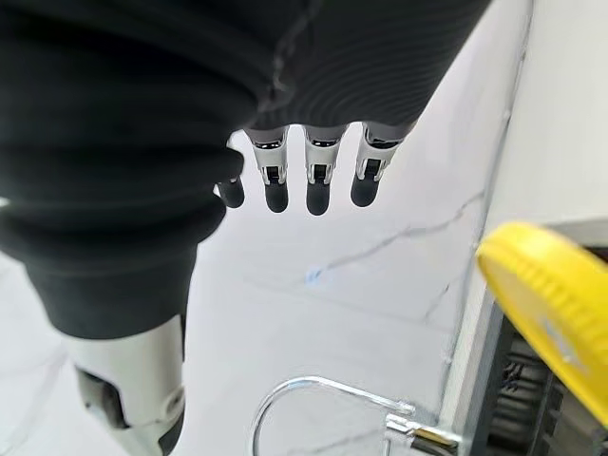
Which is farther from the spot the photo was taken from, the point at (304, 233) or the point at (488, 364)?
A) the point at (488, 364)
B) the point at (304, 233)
B)
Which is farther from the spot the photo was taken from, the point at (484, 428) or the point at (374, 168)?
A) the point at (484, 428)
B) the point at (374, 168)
A)
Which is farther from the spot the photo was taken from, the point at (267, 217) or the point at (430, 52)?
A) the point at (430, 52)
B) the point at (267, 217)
B)
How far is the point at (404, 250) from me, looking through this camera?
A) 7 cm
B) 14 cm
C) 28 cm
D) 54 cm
D)
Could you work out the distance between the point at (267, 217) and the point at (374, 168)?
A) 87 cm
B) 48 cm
B)
